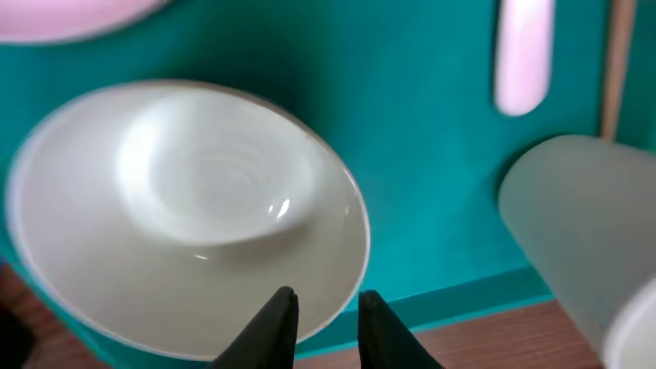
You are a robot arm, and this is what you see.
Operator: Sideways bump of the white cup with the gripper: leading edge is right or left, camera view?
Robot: right
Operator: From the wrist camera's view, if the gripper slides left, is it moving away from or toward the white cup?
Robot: away from
